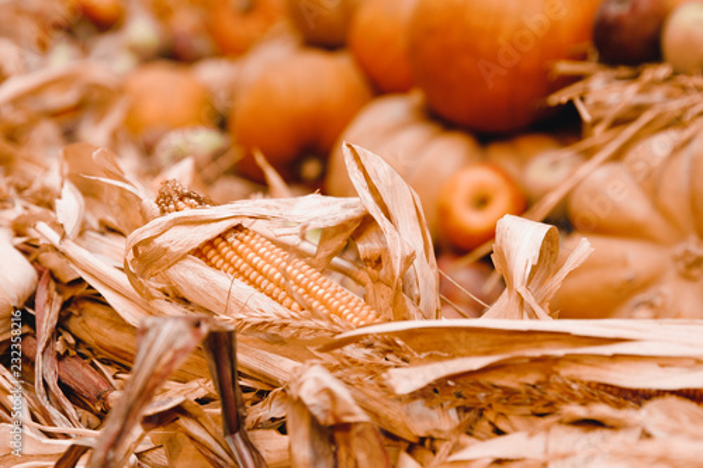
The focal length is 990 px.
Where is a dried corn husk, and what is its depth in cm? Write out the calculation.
Pixel: (529, 267)
Opposite edges: (518, 318), (540, 222)
Apparent size = sqrt((540 - 518)**2 + (318 - 222)**2) = 98 px
Real size ~ 6.0 cm
Distance = focal length * real size / apparent size = 990 * 6.0 / 98 = 60.6 cm
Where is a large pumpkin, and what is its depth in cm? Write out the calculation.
Pixel: (405, 148)
Opposite edges: (340, 138), (478, 159)
Apparent size = sqrt((478 - 340)**2 + (159 - 138)**2) = 140 px
Real size ~ 17.3 cm
Distance = focal length * real size / apparent size = 990 * 17.3 / 140 = 122.3 cm
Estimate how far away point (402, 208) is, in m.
0.648
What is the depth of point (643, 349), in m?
0.550
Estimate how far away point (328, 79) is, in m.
1.418
